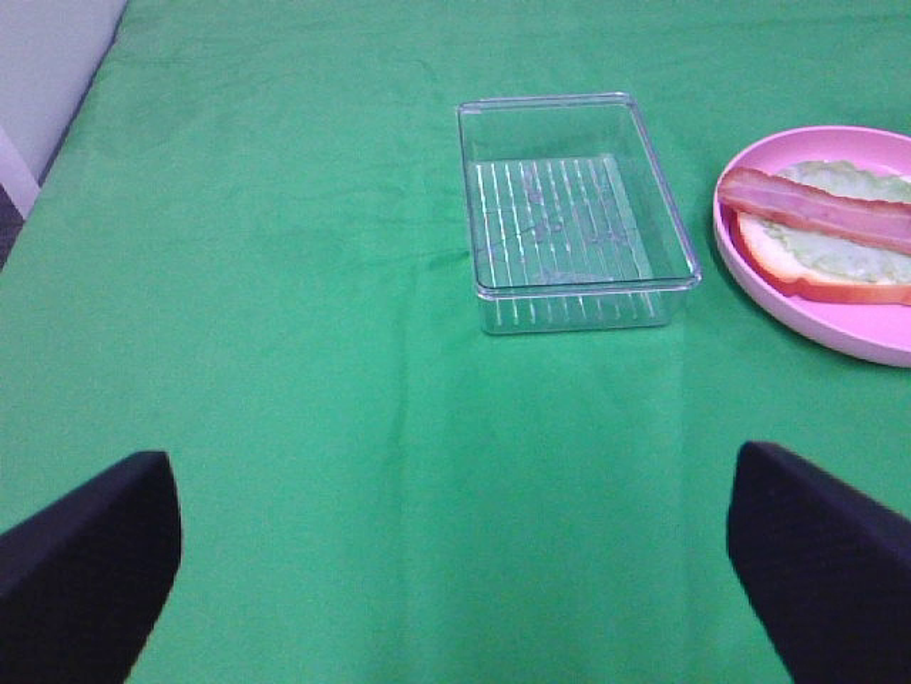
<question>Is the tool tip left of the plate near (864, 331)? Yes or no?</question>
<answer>Yes.</answer>
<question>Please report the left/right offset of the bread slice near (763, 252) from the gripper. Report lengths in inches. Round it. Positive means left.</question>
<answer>-8</answer>
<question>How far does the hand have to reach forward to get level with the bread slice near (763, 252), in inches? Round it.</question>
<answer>13</answer>
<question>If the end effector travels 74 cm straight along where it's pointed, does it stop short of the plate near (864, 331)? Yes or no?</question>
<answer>No.</answer>
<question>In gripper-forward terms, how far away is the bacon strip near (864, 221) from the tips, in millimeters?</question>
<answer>347</answer>
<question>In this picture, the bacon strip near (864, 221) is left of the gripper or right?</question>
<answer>right</answer>
